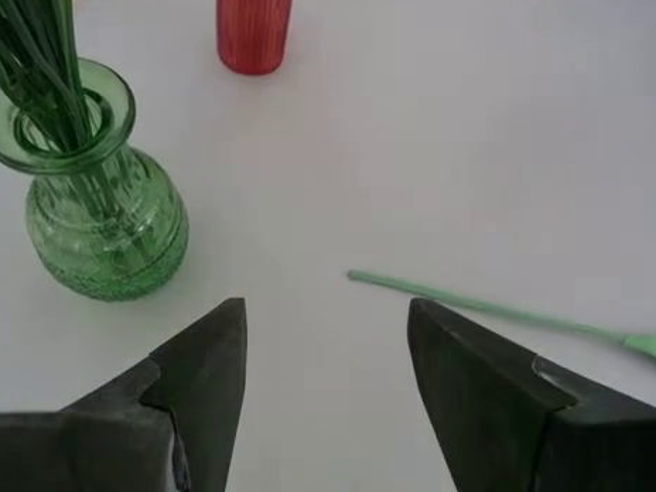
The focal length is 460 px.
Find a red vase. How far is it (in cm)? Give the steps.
Location: (248, 40)
Opposite edges: (218, 28), (287, 28)
Size in pixels = 287 - 218 = 69 px
True size ≈ 4.8 cm
Distance from the camera = focal length · true size / size in pixels = 460 · 4.8 / 69 = 32.0 cm
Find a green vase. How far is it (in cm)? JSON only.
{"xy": [106, 215], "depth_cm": 18.6}
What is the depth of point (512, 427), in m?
0.07
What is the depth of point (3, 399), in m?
0.24
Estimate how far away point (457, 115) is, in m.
0.36
